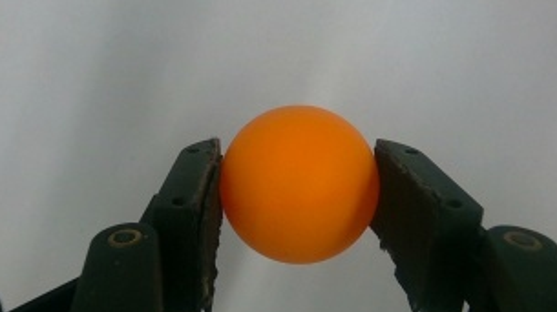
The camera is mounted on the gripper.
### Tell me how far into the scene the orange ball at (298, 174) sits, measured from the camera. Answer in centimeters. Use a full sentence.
From where the picture was taken, the orange ball at (298, 174) is about 7.8 cm away.

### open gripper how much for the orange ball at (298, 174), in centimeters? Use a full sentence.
A gripper closing on the orange ball at (298, 174) needs an opening of about 3.4 cm.

